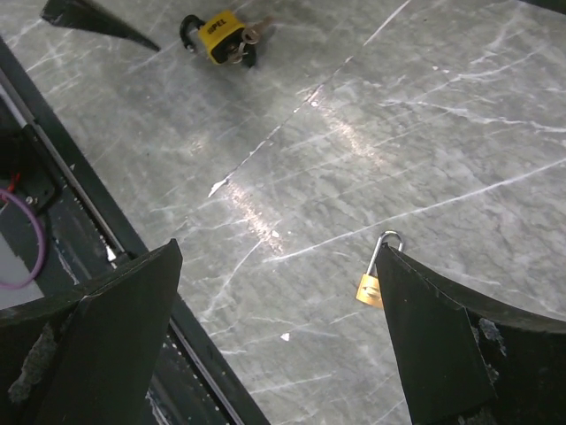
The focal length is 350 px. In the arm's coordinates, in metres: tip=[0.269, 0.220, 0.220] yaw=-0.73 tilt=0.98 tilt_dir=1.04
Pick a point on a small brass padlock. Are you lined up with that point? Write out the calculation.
Small brass padlock: at (370, 288)
Spot straight below the gripper: (344, 245)
Gap right in the image ≈ 0.025 m
Gap up in the image ≈ -0.040 m
Image right, in the arm's axes = (cos(yaw), sin(yaw)) = (cos(-0.73), sin(-0.73)) = (0.745, -0.667)
Image up, in the arm's axes = (-sin(yaw), cos(yaw)) = (0.667, 0.745)
Move = gap right × image right + gap up × image up = 0.025 × (0.745, -0.667) + (-0.040) × (0.667, 0.745) = (-0.008, -0.046) m
Goal = tip + move = (0.269, 0.220) + (-0.008, -0.046) = (0.261, 0.174) m
Distance to move = √((-0.008)² + (-0.046)²) = 0.047 m
Lined up (within 0.02 m)? 0.047 ≥ 0.02, so no
